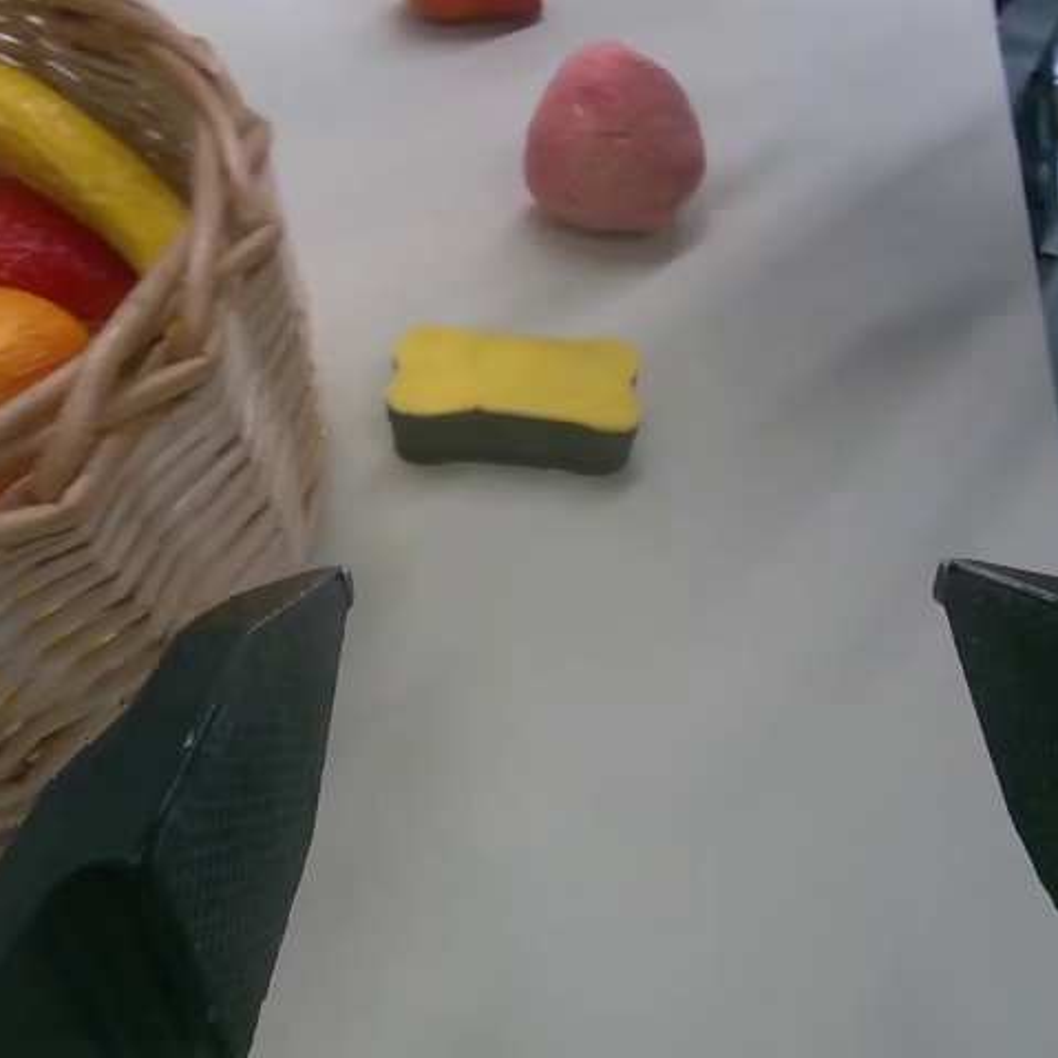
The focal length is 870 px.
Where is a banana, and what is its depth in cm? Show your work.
Location: (36, 135)
Endpoints: (13, 176), (66, 101)
Span in the image = sqrt((66 - 13)**2 + (176 - 101)**2) = 92 px
True span ~ 2.3 cm
Depth = focal length * true span / span in the image = 870 * 2.3 / 92 = 21.7 cm
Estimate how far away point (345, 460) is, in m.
0.254
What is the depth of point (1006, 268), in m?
0.326
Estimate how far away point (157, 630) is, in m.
0.161
